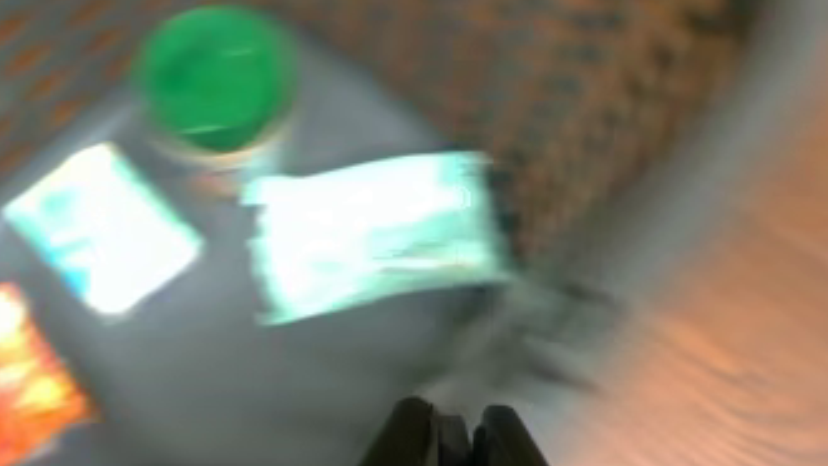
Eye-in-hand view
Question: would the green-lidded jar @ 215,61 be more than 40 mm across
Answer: yes

